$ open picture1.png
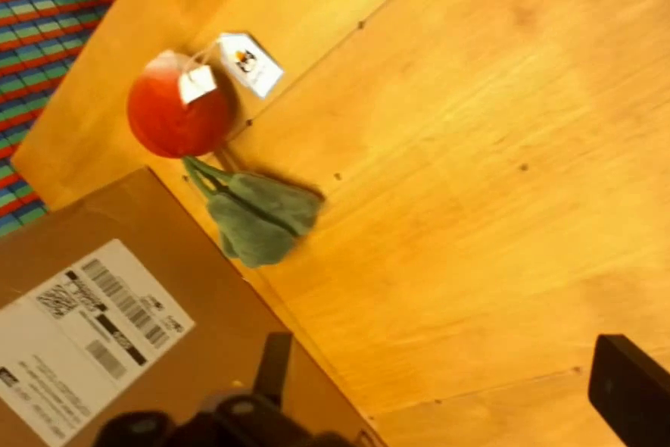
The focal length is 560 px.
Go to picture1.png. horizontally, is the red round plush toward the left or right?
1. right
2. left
2
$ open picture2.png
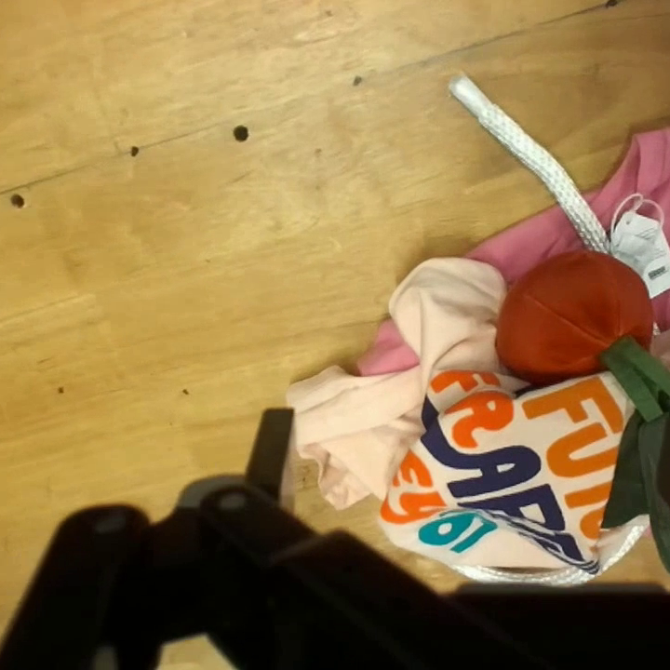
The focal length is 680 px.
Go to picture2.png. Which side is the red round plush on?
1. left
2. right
2
